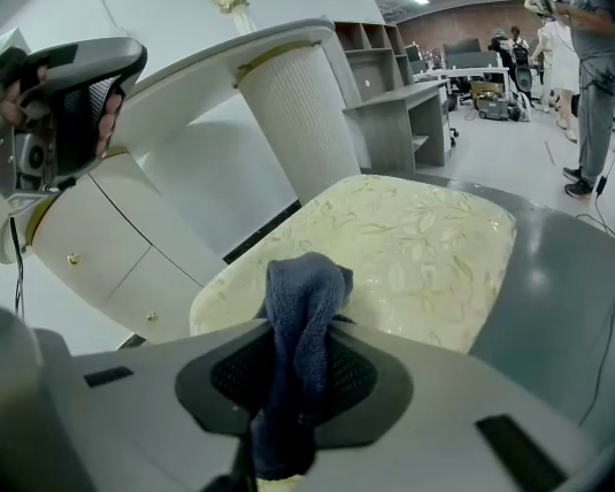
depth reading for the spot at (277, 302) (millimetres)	92
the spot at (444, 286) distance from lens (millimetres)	109
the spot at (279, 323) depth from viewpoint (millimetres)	90
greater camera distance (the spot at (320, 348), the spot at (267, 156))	spot at (267, 156)
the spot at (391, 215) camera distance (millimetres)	169
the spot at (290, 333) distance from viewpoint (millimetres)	92
